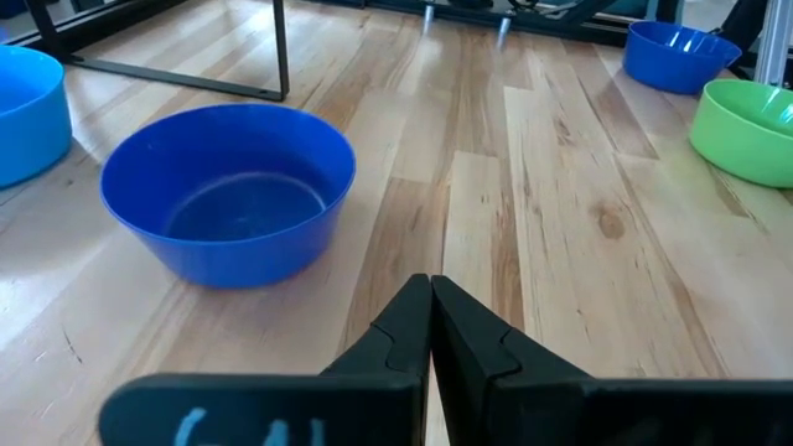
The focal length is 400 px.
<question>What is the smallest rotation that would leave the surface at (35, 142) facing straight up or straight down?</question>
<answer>78 degrees</answer>
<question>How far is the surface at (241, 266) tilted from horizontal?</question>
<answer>76 degrees</answer>
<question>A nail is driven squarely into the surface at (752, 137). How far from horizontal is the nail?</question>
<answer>15 degrees</answer>
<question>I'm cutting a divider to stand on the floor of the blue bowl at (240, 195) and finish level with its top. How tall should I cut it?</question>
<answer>4 centimeters</answer>
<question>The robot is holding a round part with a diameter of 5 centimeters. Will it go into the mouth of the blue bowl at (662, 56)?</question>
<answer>yes</answer>
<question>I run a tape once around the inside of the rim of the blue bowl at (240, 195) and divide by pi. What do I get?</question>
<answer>11 centimeters</answer>
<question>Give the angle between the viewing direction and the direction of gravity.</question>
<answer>47 degrees</answer>
